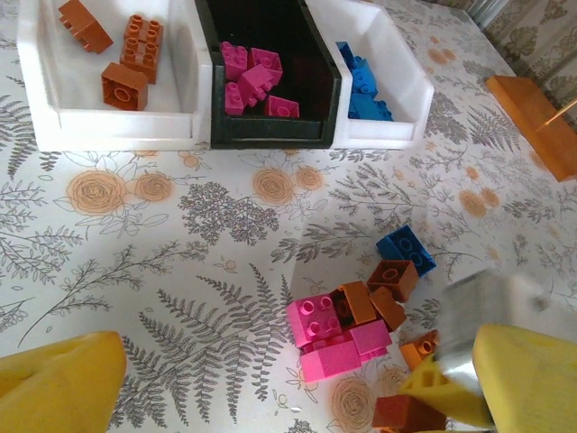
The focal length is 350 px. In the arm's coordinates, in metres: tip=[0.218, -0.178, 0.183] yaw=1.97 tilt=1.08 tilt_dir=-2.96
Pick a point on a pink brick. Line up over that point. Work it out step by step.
Pink brick: at (313, 320)
Spot straight below the gripper: (200, 404)
Error right in the picture ≈ 0.073 m
Error up in the picture ≈ 0.056 m
Picture right, in the arm's axes = (cos(yaw), sin(yaw)) = (cos(1.97), sin(1.97)) = (-0.389, 0.921)
Picture up, in the arm's axes = (-sin(yaw), cos(yaw)) = (-0.921, -0.389)
Move = error right × picture right + error up × picture up = 0.073 × (-0.389, 0.921) + 0.056 × (-0.921, -0.389) = (-0.080, 0.045) m
Goal = tip + move = (0.218, -0.178) + (-0.080, 0.045) = (0.138, -0.133) m
Length of the move = √((-0.080)² + 0.045²) = 0.092 m
Lined up before the move (within 0.02 m)? 0.092 ≥ 0.02, so no
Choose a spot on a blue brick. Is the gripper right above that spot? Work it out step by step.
Blue brick: at (399, 245)
Spot straight below the gripper: (200, 404)
Error right in the picture ≈ 0.161 m
Error up in the picture ≈ 0.133 m
Picture right, in the arm's axes = (cos(yaw), sin(yaw)) = (cos(1.97), sin(1.97)) = (-0.389, 0.921)
Picture up, in the arm's axes = (-sin(yaw), cos(yaw)) = (-0.921, -0.389)
Move = error right × picture right + error up × picture up = 0.161 × (-0.389, 0.921) + 0.133 × (-0.921, -0.389) = (-0.185, 0.097) m
Goal = tip + move = (0.218, -0.178) + (-0.185, 0.097) = (0.033, -0.081) m
Length of the move = √((-0.185)² + 0.097²) = 0.209 m
Lined up (within 0.02 m)? 0.209 ≥ 0.02, so no
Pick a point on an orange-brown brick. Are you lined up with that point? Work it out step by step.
Orange-brown brick: at (83, 26)
Spot straight below the gripper: (200, 404)
Error right in the picture ≈ -0.146 m
Error up in the picture ≈ 0.283 m
Picture right, in the arm's axes = (cos(yaw), sin(yaw)) = (cos(1.97), sin(1.97)) = (-0.389, 0.921)
Picture up, in the arm's axes = (-sin(yaw), cos(yaw)) = (-0.921, -0.389)
Move = error right × picture right + error up × picture up = -0.146 × (-0.389, 0.921) + 0.283 × (-0.921, -0.389) = (-0.204, -0.245) m
Goal = tip + move = (0.218, -0.178) + (-0.204, -0.245) = (0.014, -0.423) m
Length of the move = √((-0.204)² + (-0.245)²) = 0.319 m
Lined up (within 0.02 m)? 0.319 ≥ 0.02, so no
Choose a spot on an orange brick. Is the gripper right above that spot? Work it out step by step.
Orange brick: at (416, 351)
Spot straight below the gripper: (200, 404)
Error right in the picture ≈ 0.164 m
Error up in the picture ≈ 0.041 m
Picture right, in the arm's axes = (cos(yaw), sin(yaw)) = (cos(1.97), sin(1.97)) = (-0.389, 0.921)
Picture up, in the arm's axes = (-sin(yaw), cos(yaw)) = (-0.921, -0.389)
Move = error right × picture right + error up × picture up = 0.164 × (-0.389, 0.921) + 0.041 × (-0.921, -0.389) = (-0.102, 0.135) m
Goal = tip + move = (0.218, -0.178) + (-0.102, 0.135) = (0.116, -0.043) m
Length of the move = √((-0.102)² + 0.135²) = 0.169 m
Lined up (within 0.02 m)? 0.169 ≥ 0.02, so no
